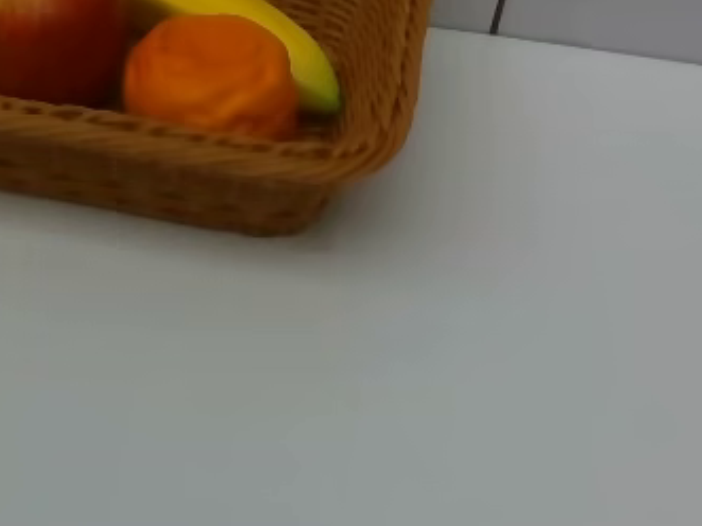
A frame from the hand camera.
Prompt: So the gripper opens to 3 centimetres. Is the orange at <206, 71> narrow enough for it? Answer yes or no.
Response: no

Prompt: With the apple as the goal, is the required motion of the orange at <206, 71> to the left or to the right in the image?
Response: left

